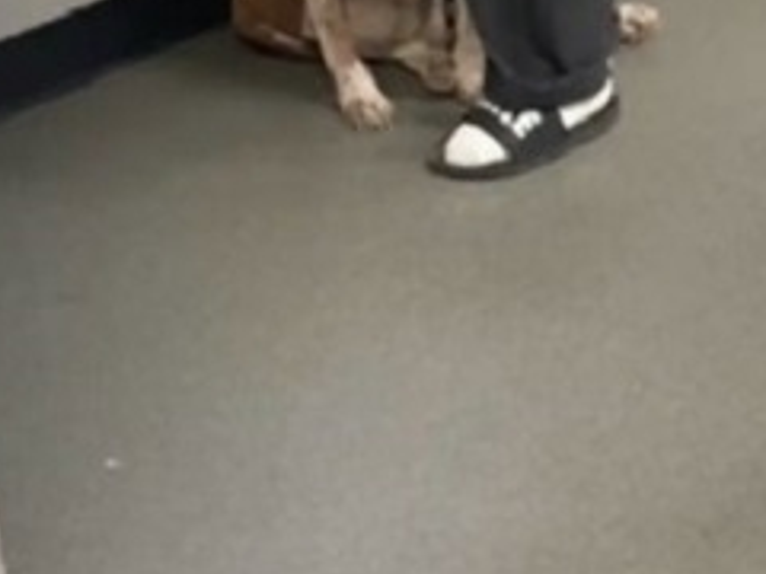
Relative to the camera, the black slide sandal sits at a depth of 4.2 meters.
